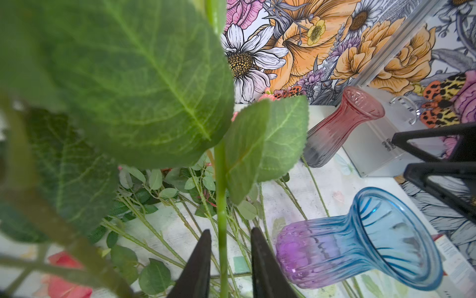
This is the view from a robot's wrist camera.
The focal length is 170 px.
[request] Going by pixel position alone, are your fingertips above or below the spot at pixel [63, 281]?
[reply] Above.
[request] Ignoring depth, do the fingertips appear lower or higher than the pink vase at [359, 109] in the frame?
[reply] Lower.
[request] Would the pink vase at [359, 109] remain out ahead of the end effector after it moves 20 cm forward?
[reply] Yes.
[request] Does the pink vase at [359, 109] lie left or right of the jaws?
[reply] right
